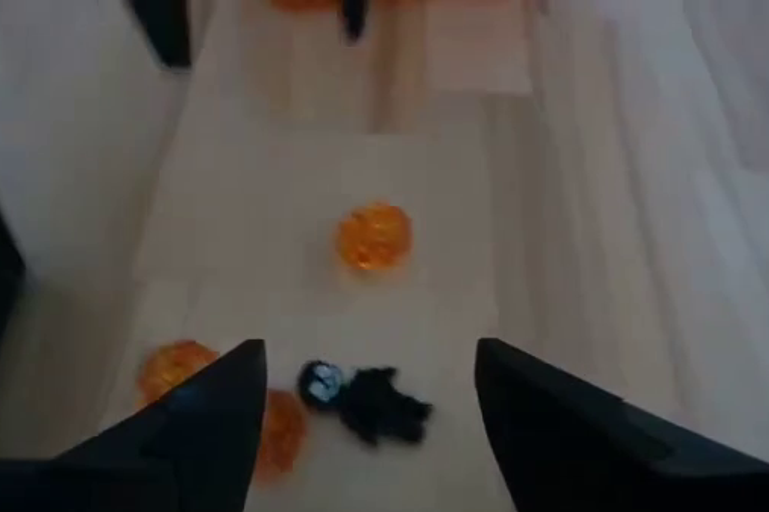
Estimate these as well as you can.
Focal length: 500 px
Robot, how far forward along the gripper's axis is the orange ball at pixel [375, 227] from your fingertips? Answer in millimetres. 47 mm
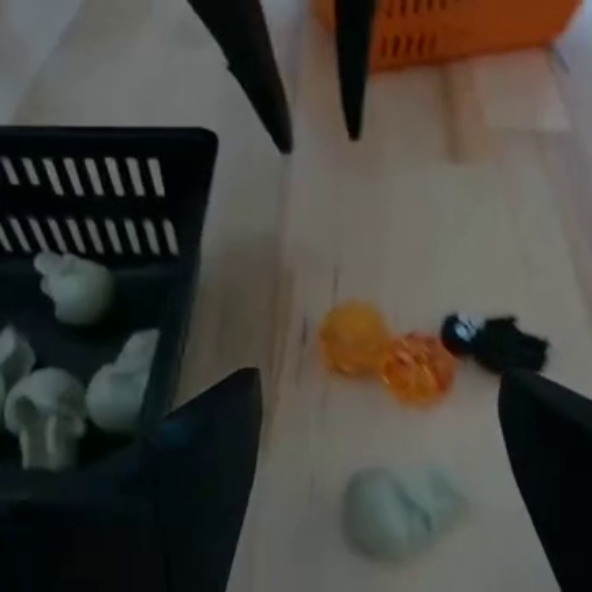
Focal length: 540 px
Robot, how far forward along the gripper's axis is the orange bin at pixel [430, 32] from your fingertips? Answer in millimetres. 206 mm
